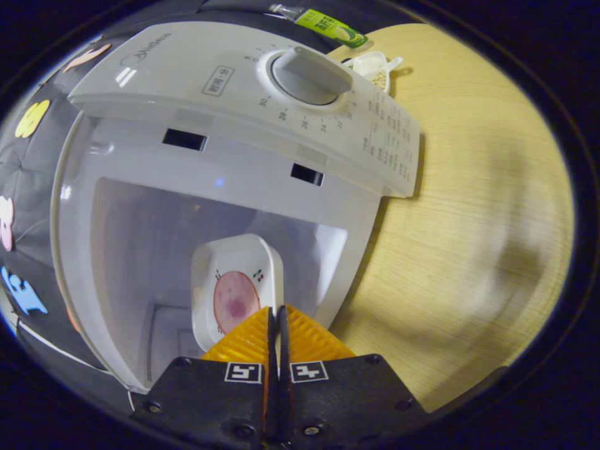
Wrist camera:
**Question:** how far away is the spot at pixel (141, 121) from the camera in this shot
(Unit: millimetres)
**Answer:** 68 millimetres, roughly.

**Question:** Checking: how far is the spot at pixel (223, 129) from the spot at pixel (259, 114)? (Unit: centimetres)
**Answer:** Around 2.5 centimetres.

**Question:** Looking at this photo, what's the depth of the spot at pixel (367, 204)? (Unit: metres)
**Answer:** Depth: 0.165 metres.

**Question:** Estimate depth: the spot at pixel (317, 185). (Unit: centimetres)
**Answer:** 13.7 centimetres or so.

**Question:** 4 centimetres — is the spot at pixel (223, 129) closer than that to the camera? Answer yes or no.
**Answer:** no

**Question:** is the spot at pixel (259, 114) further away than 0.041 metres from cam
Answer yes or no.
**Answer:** yes

